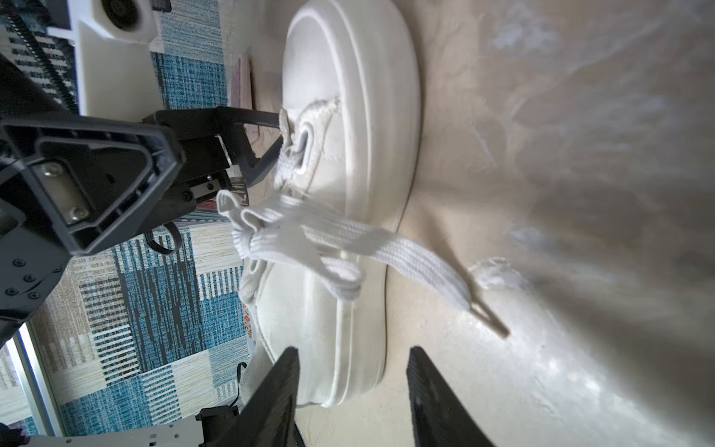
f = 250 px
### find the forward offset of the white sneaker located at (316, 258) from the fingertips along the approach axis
4.3 cm

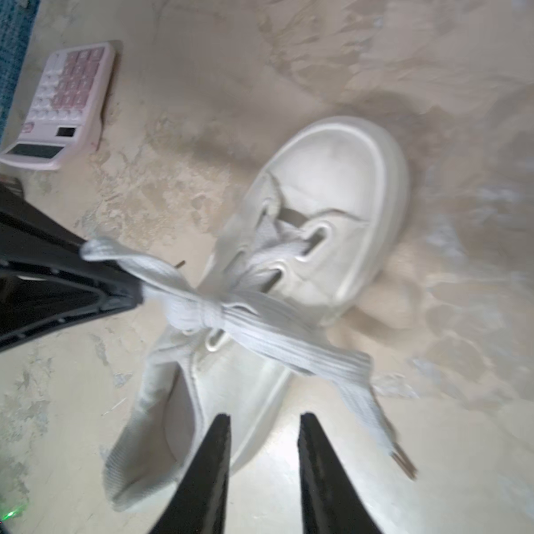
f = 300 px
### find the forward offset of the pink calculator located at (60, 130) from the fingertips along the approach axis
28.9 cm

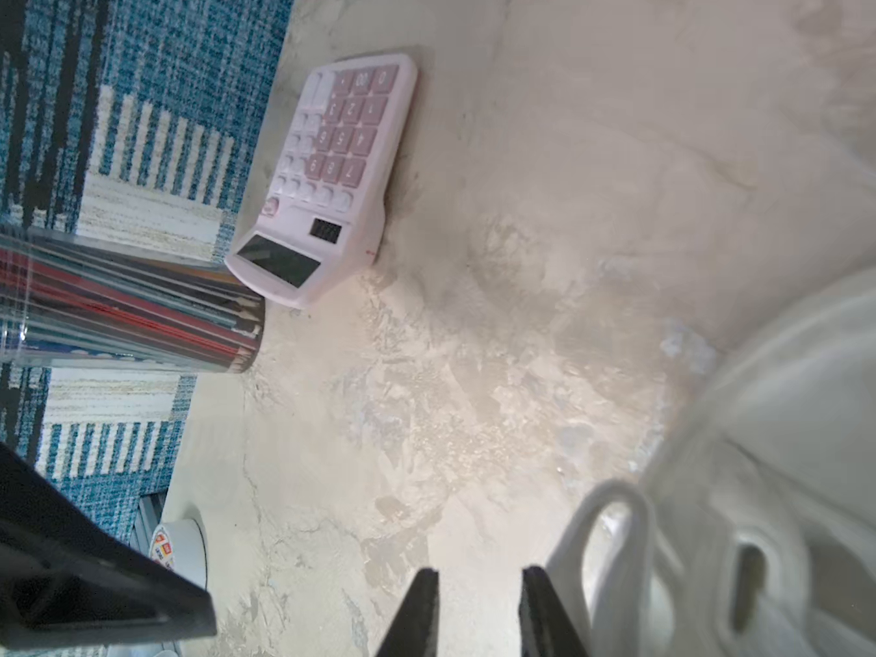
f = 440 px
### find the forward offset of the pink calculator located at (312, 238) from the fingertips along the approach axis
20.0 cm

